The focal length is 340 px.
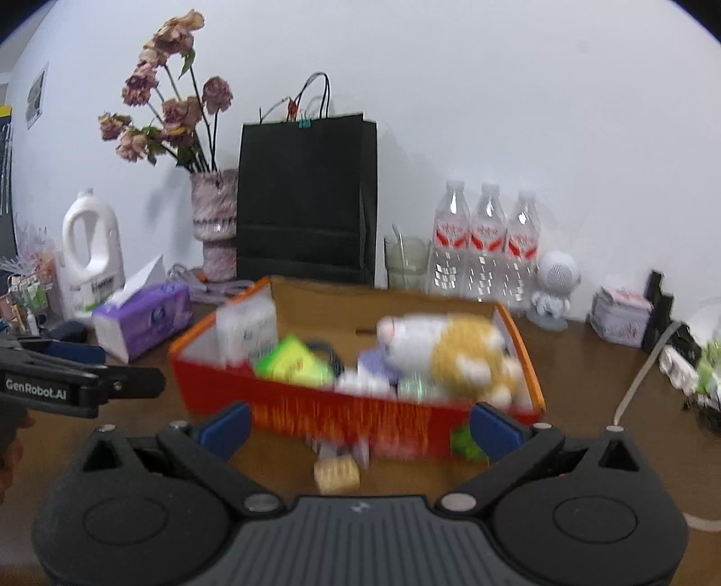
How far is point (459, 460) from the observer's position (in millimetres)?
255

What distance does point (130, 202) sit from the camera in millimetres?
834

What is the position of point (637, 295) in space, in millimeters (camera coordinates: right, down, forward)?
(539, -58, 492)

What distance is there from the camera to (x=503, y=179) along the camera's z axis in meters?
0.524

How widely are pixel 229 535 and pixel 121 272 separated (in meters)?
0.632

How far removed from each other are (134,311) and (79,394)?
303mm

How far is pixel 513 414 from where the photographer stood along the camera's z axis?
0.224 m

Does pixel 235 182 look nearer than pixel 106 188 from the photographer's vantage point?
Yes

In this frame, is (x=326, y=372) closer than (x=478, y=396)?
No

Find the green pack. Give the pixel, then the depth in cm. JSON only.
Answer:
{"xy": [292, 363], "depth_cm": 29.7}

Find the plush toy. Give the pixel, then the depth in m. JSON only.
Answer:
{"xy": [450, 347], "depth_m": 0.254}

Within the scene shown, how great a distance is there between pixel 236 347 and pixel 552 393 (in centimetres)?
36.6

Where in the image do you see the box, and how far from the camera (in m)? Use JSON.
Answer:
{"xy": [343, 415], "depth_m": 0.255}

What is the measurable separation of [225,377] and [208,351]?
8.6 centimetres

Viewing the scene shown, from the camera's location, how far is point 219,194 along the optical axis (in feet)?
1.947

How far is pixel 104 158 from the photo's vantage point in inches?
31.77

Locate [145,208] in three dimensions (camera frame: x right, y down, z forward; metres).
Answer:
(-0.663, -0.354, 0.823)

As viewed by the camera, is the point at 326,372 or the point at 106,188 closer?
the point at 326,372

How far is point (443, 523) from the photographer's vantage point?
1.98 inches

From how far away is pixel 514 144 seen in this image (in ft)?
1.605
